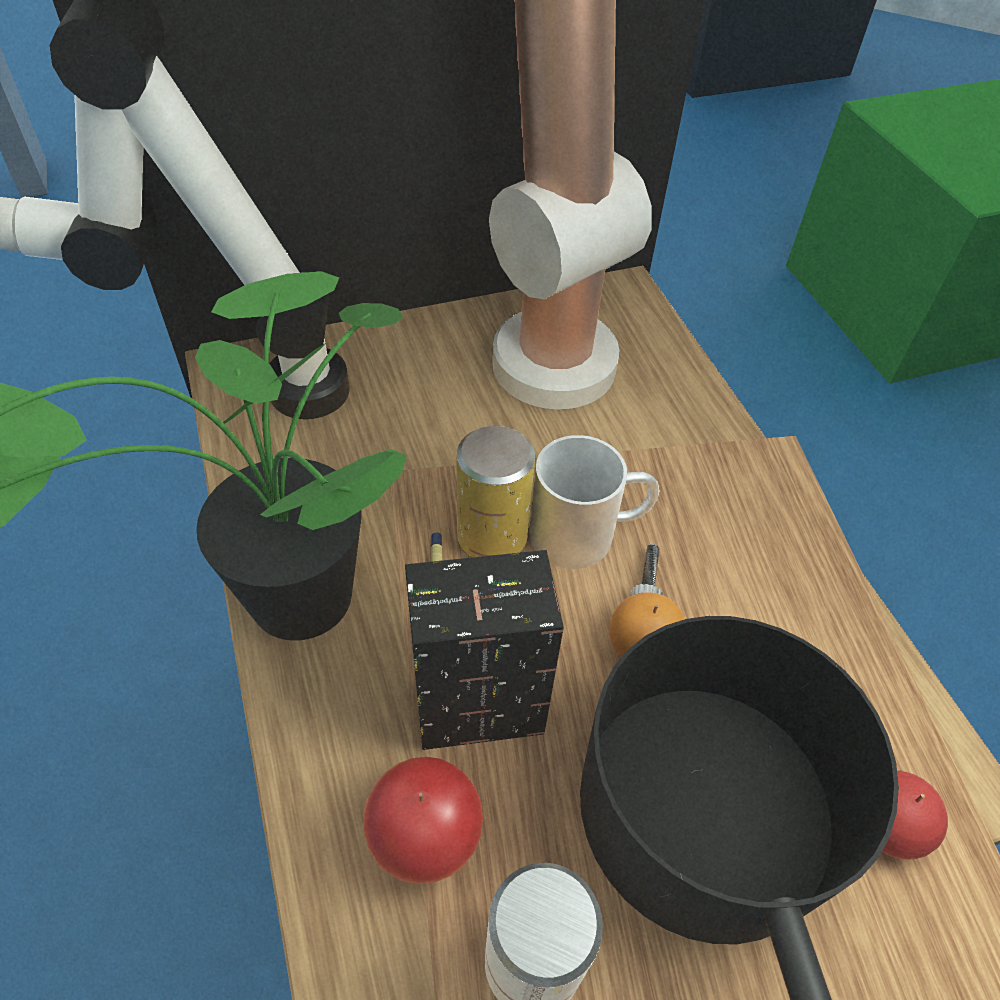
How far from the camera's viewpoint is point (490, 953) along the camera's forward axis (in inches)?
20.05

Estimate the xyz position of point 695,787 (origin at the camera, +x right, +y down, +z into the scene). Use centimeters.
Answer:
(15.1, 22.3, 66.2)

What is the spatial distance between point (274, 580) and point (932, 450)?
1.580 metres

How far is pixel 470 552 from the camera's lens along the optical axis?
2.574 feet

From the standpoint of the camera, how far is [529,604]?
1.852 feet

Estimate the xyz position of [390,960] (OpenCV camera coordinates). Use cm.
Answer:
(-7.5, 31.5, 58.5)

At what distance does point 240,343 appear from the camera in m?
0.968

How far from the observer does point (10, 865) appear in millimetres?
1219

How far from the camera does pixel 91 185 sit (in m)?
0.698

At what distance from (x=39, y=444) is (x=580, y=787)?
1.474 feet

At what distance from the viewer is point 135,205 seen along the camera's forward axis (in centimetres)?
72.8

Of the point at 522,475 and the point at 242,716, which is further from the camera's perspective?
the point at 242,716

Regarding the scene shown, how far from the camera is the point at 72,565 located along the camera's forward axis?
5.045 ft

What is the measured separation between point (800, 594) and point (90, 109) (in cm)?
71.2

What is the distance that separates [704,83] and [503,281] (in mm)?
2050

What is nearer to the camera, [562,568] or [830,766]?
[830,766]

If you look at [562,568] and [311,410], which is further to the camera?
[311,410]
